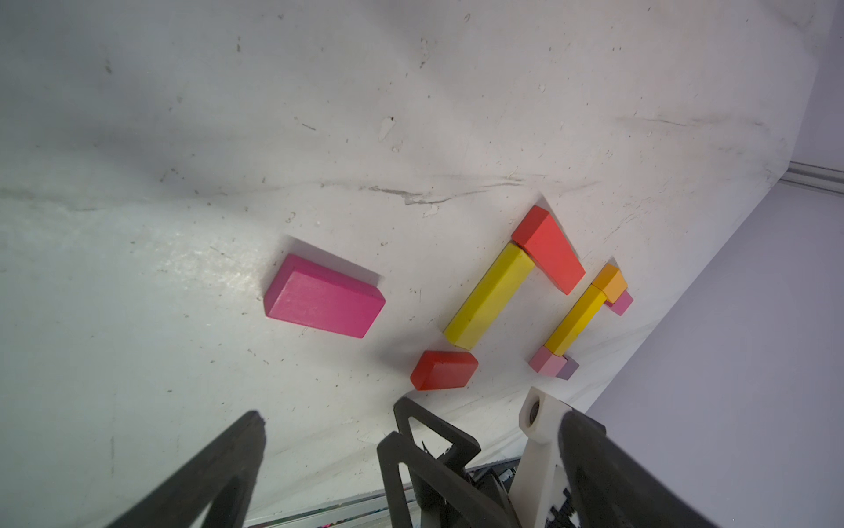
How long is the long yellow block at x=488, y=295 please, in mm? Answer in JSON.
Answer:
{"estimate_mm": 88}
